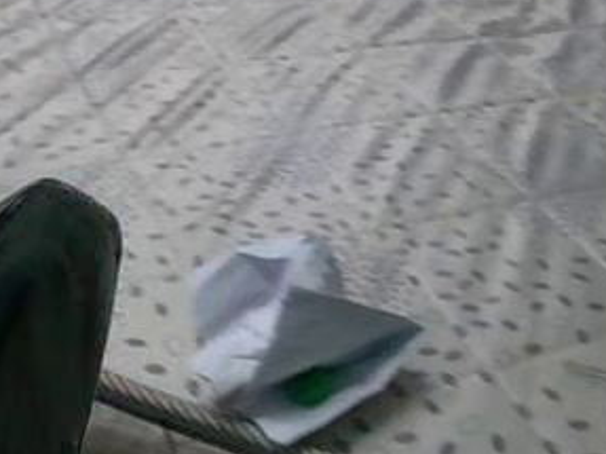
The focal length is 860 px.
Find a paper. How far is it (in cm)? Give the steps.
Position in the image: (292, 353)
Endpoints: (205, 267), (360, 401)
Span in pixels = √((360 - 205)² + (401 - 267)²) = 205 px
True span ≈ 8.5 cm
Distance from the camera = focal length · true span / span in pixels = 860 · 8.5 / 205 = 35.7 cm
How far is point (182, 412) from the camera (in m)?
0.34
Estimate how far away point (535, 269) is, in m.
0.43
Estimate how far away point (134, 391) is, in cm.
34.3
